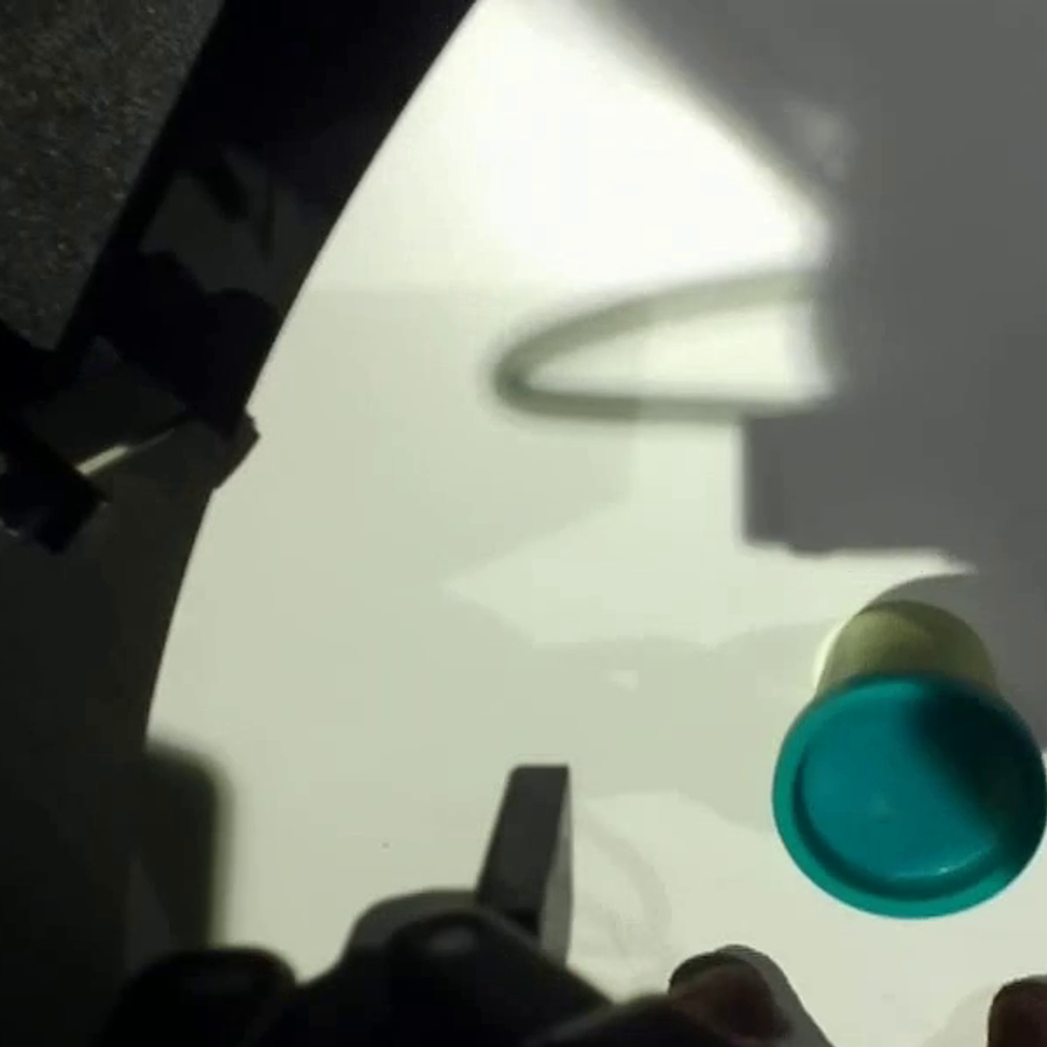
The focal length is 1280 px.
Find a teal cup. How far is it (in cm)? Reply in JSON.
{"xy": [908, 773], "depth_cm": 24.2}
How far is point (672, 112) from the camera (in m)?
0.247
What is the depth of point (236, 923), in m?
0.351
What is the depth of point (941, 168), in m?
0.244
